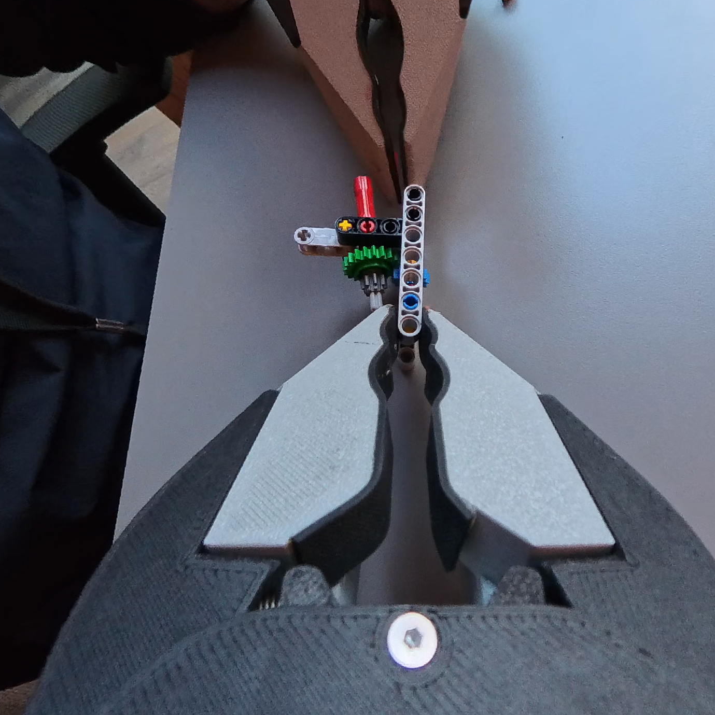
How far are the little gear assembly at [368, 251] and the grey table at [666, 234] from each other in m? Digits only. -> 0.102
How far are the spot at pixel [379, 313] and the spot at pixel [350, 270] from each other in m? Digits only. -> 0.035
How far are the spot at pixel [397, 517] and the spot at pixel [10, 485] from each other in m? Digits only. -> 0.234
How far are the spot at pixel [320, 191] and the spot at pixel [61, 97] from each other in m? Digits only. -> 0.415
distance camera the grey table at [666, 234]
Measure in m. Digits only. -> 0.128
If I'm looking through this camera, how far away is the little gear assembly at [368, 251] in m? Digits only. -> 0.148
